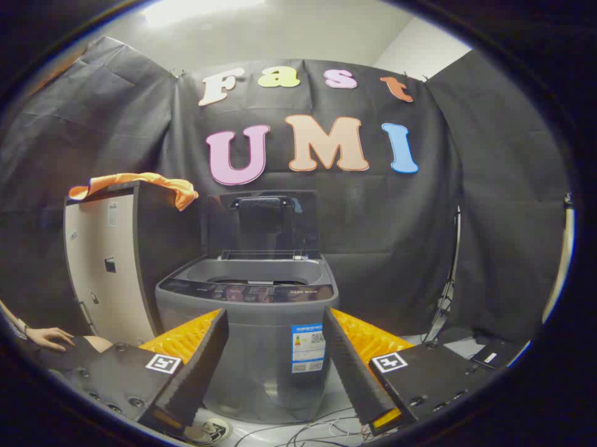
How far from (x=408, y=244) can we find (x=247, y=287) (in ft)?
2.428

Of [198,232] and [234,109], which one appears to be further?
[234,109]

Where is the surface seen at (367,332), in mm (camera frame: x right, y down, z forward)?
(43, 73, 100)

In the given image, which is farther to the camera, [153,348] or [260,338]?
[260,338]

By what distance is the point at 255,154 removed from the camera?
787mm

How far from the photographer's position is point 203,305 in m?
0.325

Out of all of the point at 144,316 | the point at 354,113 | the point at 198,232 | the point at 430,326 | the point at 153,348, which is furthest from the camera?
the point at 430,326

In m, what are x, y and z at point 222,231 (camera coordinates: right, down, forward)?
(-0.242, 0.029, 0.617)

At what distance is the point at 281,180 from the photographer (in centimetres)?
80.1

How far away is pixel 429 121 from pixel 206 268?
131.6 cm

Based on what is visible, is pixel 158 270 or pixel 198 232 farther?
pixel 198 232

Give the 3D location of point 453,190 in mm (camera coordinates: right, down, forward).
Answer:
(811, -207, 824)

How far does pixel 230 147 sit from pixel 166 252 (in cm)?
60.5

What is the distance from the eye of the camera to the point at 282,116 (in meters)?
0.787

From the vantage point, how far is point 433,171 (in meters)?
0.806

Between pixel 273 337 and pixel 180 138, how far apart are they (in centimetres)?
103.7

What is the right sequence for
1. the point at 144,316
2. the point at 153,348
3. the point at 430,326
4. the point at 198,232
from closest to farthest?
the point at 153,348
the point at 144,316
the point at 198,232
the point at 430,326

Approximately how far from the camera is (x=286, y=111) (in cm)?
79.0

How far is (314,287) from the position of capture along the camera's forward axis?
0.394 metres

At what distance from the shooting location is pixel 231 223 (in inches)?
24.16

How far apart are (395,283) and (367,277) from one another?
165mm

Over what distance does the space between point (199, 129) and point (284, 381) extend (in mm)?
1186

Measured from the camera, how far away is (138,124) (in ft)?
1.973
